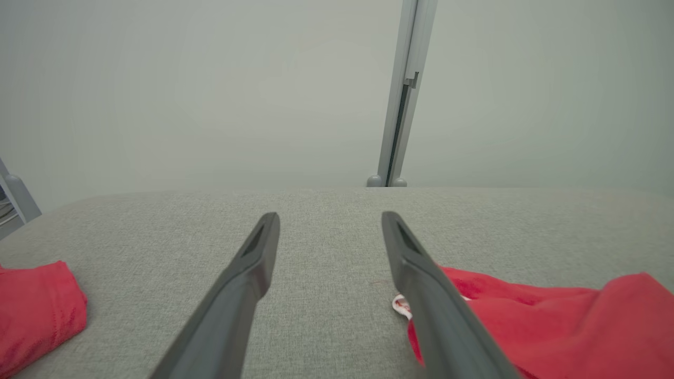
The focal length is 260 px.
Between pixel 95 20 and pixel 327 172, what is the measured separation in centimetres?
59.0

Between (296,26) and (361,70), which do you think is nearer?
(296,26)

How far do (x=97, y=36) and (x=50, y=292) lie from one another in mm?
599

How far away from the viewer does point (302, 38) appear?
54.0cm

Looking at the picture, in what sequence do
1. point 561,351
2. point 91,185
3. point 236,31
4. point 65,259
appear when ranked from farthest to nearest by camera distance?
point 91,185 → point 236,31 → point 65,259 → point 561,351

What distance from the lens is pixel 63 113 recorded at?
0.575 m

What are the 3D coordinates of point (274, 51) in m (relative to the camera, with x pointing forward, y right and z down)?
(0.549, -0.133, -0.323)

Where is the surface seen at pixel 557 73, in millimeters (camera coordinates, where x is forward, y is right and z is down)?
(593, 532, -306)

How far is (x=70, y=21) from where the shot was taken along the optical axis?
0.484 meters

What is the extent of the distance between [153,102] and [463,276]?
0.708m

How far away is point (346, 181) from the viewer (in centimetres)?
72.8

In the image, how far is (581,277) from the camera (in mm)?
236

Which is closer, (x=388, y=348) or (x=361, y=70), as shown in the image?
(x=388, y=348)

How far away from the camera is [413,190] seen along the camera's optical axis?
1.292ft

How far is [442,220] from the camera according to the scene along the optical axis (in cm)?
31.3

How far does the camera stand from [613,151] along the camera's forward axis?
710mm

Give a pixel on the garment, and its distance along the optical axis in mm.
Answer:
(553, 321), 156 mm

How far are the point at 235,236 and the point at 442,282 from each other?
0.244m
